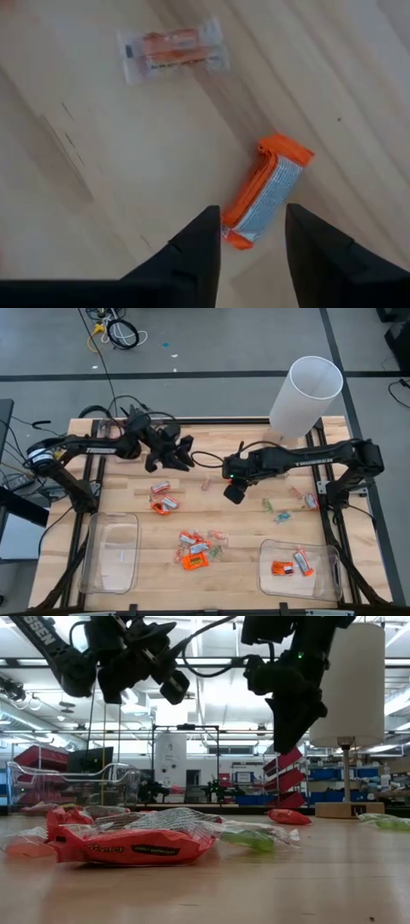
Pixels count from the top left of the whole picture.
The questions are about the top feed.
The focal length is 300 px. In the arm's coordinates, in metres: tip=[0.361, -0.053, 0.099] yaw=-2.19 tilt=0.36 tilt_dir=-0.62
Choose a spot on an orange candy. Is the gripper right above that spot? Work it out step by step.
Orange candy: at (267, 191)
Going straight down, the gripper lands at: (232, 190)
Offset right in the picture ~ 0.024 m
Offset up in the picture ~ 0.001 m
Picture right, in the arm's axes = (cos(yaw), sin(yaw)) = (cos(-2.19), sin(-2.19)) = (-0.580, -0.814)
Picture up, in the arm's axes = (-sin(yaw), cos(yaw)) = (0.814, -0.580)
Move = offset right * picture right + offset up * picture up = 0.024 * (-0.580, -0.814) + 0.001 * (0.814, -0.580) = (-0.013, -0.020) m
New position = tip + move = (0.361, -0.053) + (-0.013, -0.020) = (0.348, -0.073) m
Length of the move = sqrt((-0.013)**2 + (-0.020)**2) = 0.024 m
Lined up (within 0.02 m)? 0.024 >= 0.02, so no
